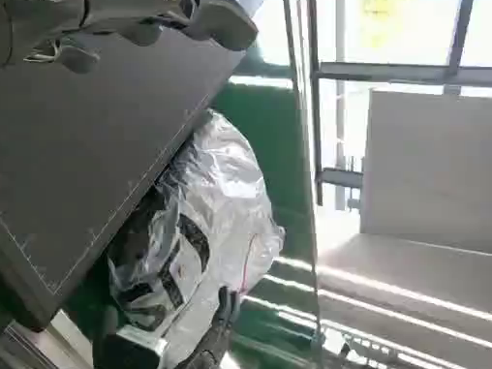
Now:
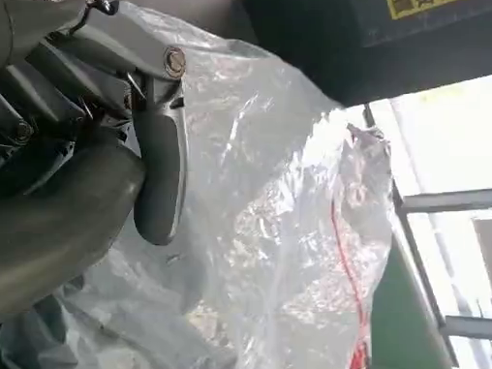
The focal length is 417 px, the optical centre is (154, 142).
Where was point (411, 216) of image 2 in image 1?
[322, 81]
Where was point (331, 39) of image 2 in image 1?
out of view
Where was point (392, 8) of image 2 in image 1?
out of view
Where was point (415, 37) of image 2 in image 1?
out of view
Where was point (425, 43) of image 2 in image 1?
out of view
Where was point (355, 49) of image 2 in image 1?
out of view
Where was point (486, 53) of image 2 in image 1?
out of view
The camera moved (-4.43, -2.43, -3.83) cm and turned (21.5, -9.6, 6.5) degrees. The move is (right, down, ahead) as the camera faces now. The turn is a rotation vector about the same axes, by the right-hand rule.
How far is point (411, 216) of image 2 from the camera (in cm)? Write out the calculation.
In image 1: (322, 81)
Lens distortion: small
Without the rotation = (322, 81) rotated by (-21.5, 9.6, -6.5) degrees = (412, 216)
Disparity in x = 412 - 411 = 1 px, too small to triangulate
Depth by eye ~ 396.6 cm
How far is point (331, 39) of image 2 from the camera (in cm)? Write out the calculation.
In image 1: out of view, so can't triangulate
Depth by eye ~ 40.2 cm
